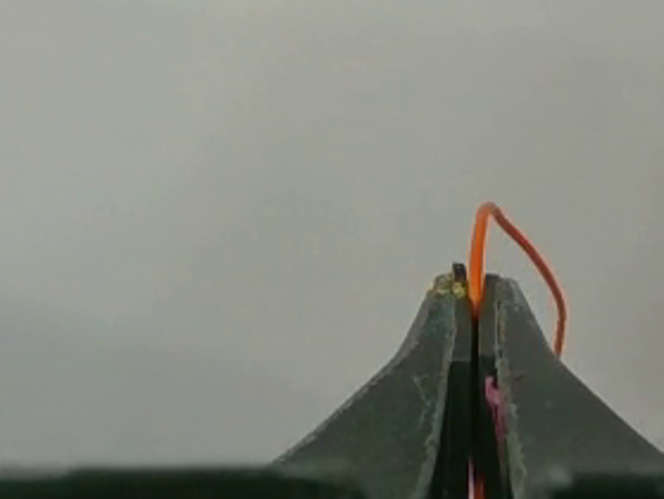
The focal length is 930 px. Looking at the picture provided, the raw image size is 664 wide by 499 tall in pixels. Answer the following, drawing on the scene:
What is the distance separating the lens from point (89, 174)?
0.570 metres

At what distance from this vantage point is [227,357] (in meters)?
0.658

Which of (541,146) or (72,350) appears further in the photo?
(72,350)

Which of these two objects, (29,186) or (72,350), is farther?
(72,350)

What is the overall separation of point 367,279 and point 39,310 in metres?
0.213

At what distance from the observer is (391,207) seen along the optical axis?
568mm

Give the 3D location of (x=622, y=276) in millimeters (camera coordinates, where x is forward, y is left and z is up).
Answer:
(587, -188, -18)

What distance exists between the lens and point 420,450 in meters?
0.083

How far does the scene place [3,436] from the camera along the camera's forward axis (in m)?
0.723

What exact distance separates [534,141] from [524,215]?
2.11 inches

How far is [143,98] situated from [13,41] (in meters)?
0.071

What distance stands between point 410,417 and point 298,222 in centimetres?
49.1

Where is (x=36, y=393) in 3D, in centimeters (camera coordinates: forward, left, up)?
(69.3, 19.9, -9.7)

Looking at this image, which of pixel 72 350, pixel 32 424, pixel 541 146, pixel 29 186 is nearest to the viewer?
pixel 541 146

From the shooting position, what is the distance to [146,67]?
1.706ft

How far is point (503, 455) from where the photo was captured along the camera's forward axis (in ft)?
0.267

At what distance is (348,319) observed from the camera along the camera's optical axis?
0.628 meters

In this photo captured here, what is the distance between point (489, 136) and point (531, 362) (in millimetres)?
437

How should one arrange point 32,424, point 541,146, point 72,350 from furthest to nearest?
point 32,424, point 72,350, point 541,146

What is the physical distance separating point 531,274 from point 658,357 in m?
0.121

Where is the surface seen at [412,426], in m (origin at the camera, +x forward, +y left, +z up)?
(0.089, -0.008, -0.017)

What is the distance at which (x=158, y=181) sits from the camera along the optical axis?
1.865ft
